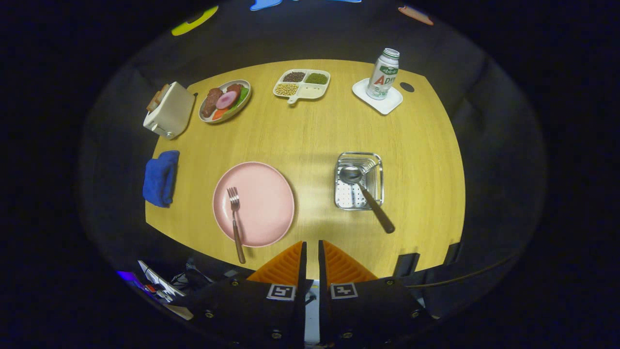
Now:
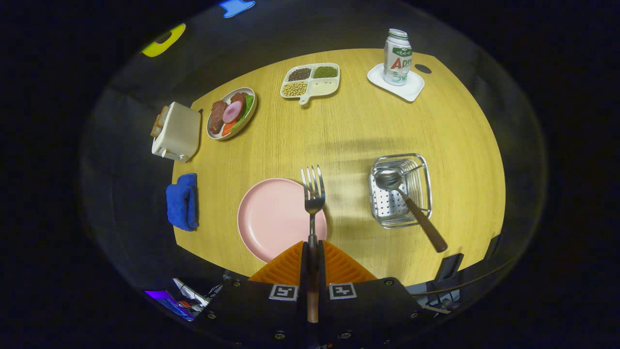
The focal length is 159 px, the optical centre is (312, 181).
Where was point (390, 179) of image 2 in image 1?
[352, 174]
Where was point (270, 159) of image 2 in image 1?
[252, 147]
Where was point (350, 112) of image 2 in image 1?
[329, 116]
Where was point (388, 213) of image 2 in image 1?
[348, 204]
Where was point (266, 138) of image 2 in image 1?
[252, 128]
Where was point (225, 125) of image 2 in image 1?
[217, 110]
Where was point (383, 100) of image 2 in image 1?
[361, 110]
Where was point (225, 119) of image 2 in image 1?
[218, 106]
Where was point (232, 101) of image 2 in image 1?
[228, 90]
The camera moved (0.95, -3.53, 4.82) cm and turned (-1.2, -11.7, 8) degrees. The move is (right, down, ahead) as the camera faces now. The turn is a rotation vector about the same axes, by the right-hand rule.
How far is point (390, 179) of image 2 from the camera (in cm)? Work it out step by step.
In image 1: (352, 174)
Lens distortion: too large to triangulate
Estimated depth ≈ 24.7 cm
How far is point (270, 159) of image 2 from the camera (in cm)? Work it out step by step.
In image 1: (252, 147)
Lens distortion: too large to triangulate
Estimated depth ≈ 35.5 cm
